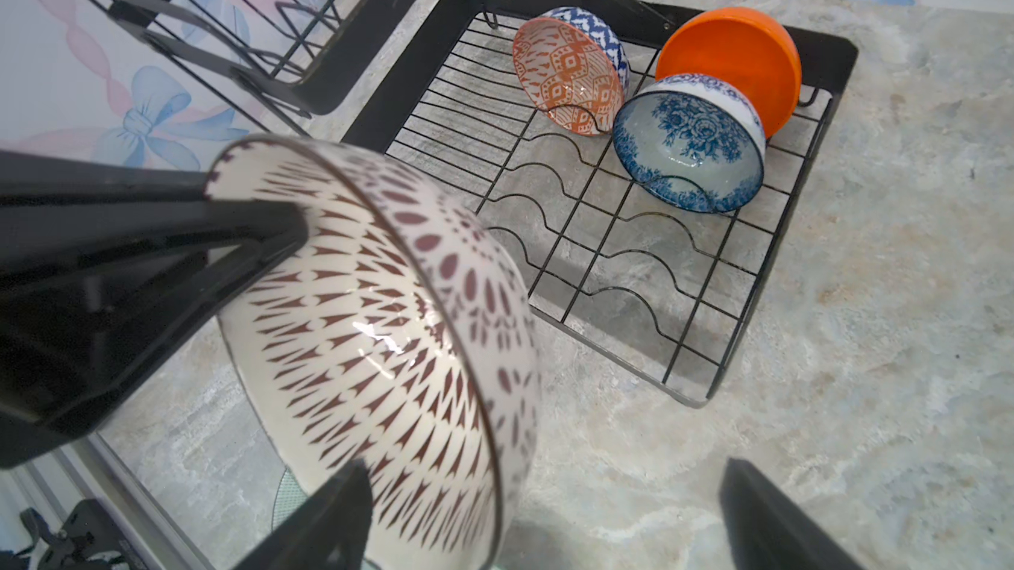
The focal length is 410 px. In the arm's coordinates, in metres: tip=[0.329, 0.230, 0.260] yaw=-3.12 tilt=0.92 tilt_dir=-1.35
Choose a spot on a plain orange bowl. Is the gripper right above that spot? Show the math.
Plain orange bowl: pixel (732, 46)
Going straight down, the gripper lands at: (543, 482)
Gap right in the image ≈ 0.112 m
Gap up in the image ≈ 0.265 m
Image right, in the arm's axes = (cos(yaw), sin(yaw)) = (cos(-3.12), sin(-3.12)) = (-1.000, -0.022)
Image up, in the arm's axes = (-sin(yaw), cos(yaw)) = (0.022, -1.000)
Move = gap right · image right + gap up · image up = 0.112 · (-1.000, -0.022) + 0.265 · (0.022, -1.000) = (-0.106, -0.267) m
New position = tip + move = (0.329, 0.230) + (-0.106, -0.267) = (0.223, -0.037) m
Length of the move = √((-0.106)² + (-0.267)²) = 0.287 m
Lined up (within 0.02 m)? 0.287 ≥ 0.02, so no
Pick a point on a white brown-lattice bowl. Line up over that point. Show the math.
White brown-lattice bowl: pixel (379, 339)
Going straight down, the gripper lands at: (543, 482)
Gap right in the image ≈ -0.068 m
Gap up in the image ≈ 0.041 m
Image right, in the arm's axes = (cos(yaw), sin(yaw)) = (cos(-3.12), sin(-3.12)) = (-1.000, -0.022)
Image up, in the arm's axes = (-sin(yaw), cos(yaw)) = (0.022, -1.000)
Move = gap right · image right + gap up · image up = -0.068 · (-1.000, -0.022) + 0.041 · (0.022, -1.000) = (0.069, -0.040) m
New position = tip + move = (0.329, 0.230) + (0.069, -0.040) = (0.398, 0.190) m
Length of the move = √(0.069² + (-0.040)²) = 0.080 m
Lined up before the move (within 0.02 m)? 0.080 ≥ 0.02, so no
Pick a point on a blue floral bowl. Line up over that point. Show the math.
Blue floral bowl: pixel (688, 128)
Going straight down, the gripper lands at: (543, 482)
Gap right in the image ≈ 0.078 m
Gap up in the image ≈ 0.238 m
Image right, in the arm's axes = (cos(yaw), sin(yaw)) = (cos(-3.12), sin(-3.12)) = (-1.000, -0.022)
Image up, in the arm's axes = (-sin(yaw), cos(yaw)) = (0.022, -1.000)
Move = gap right · image right + gap up · image up = 0.078 · (-1.000, -0.022) + 0.238 · (0.022, -1.000) = (-0.073, -0.240) m
New position = tip + move = (0.329, 0.230) + (-0.073, -0.240) = (0.256, -0.010) m
Length of the move = √((-0.073)² + (-0.240)²) = 0.251 m
Lined up before the move (within 0.02 m)? 0.251 ≥ 0.02, so no
